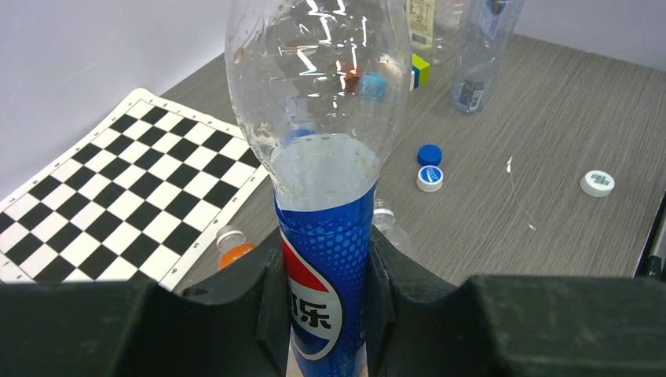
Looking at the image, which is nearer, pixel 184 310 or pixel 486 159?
pixel 184 310

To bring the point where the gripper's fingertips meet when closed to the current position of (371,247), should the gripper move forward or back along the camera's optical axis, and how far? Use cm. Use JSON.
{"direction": "back", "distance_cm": 3.6}

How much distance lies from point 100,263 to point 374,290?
1.406 ft

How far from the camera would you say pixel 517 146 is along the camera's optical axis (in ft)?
1.44

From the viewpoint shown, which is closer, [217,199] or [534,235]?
[534,235]

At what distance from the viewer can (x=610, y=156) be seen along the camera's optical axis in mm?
412

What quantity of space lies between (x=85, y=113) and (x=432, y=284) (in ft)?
2.14

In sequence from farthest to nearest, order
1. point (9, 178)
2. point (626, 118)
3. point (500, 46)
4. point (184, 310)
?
point (9, 178) > point (626, 118) > point (500, 46) > point (184, 310)

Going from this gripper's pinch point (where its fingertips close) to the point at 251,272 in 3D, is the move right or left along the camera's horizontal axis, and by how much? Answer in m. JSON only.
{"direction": "left", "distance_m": 0.018}

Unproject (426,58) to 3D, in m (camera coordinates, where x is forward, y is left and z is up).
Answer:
(0.549, -0.151, 0.213)

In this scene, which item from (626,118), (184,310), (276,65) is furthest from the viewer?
(626,118)

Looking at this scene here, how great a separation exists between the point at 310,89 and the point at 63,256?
1.586ft

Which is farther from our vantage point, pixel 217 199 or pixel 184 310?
pixel 217 199

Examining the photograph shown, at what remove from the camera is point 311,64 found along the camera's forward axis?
0.284ft

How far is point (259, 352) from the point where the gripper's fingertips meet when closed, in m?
0.07

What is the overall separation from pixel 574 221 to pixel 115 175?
60.0 centimetres

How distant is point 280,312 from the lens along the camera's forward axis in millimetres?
109

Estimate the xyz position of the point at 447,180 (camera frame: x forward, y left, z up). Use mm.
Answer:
(420, -142, 11)

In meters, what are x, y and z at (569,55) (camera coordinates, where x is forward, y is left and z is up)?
(0.533, -0.376, 0.213)

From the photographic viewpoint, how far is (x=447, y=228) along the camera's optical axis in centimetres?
38.1

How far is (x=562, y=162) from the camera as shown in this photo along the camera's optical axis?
1.361 ft

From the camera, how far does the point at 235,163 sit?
0.48 meters

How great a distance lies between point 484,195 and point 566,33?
373 mm

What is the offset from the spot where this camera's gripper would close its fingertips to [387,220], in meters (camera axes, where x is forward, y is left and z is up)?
(0.199, -0.059, -0.013)

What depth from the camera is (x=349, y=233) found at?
0.323 ft

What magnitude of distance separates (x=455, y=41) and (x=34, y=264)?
0.68 meters

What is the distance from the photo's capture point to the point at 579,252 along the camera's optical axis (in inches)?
13.66
